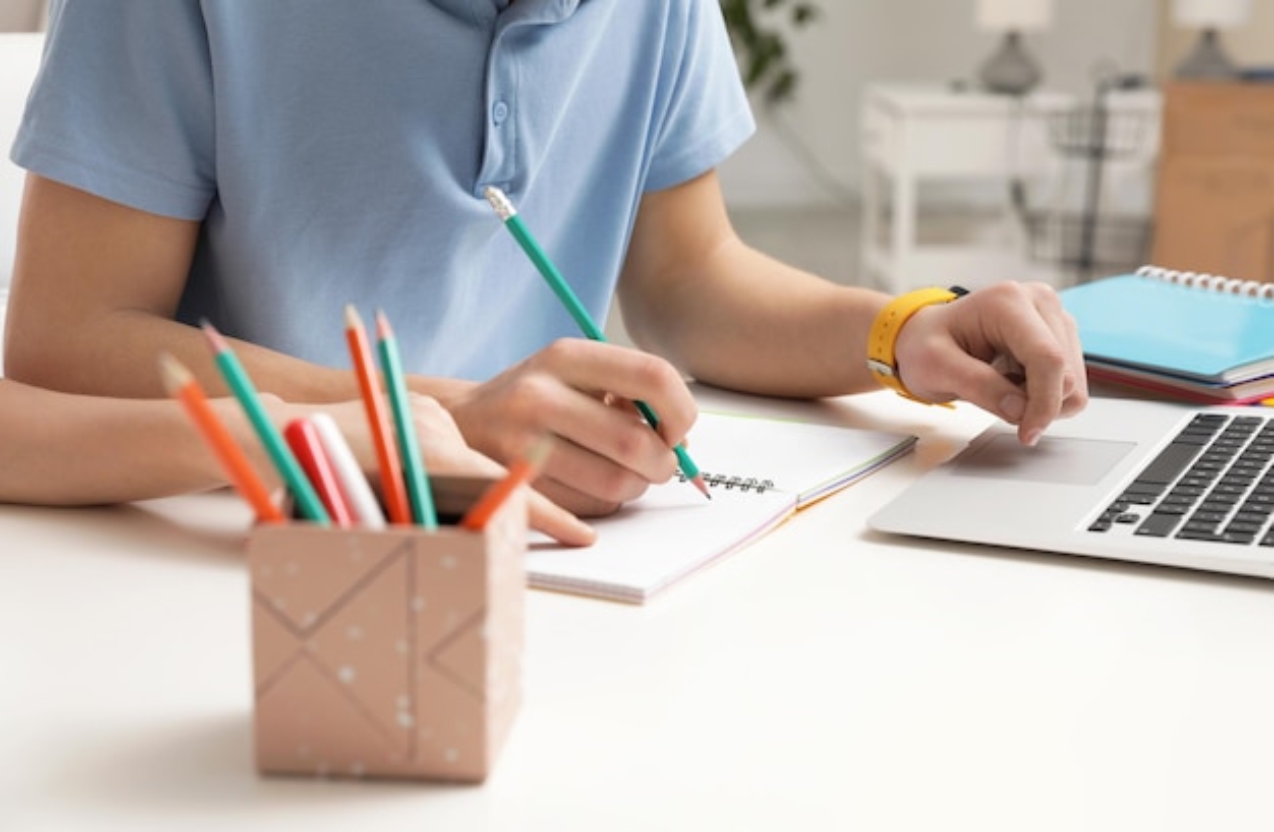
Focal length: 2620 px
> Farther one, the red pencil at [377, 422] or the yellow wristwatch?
the yellow wristwatch
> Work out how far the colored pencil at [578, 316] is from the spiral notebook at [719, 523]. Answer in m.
0.122 metres
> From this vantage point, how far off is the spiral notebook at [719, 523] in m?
1.181 metres
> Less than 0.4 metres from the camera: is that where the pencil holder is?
no
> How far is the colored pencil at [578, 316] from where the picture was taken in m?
1.221 metres
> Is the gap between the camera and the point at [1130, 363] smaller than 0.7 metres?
no
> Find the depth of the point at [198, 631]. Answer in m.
1.051 metres
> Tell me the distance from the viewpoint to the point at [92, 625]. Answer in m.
1.058 metres
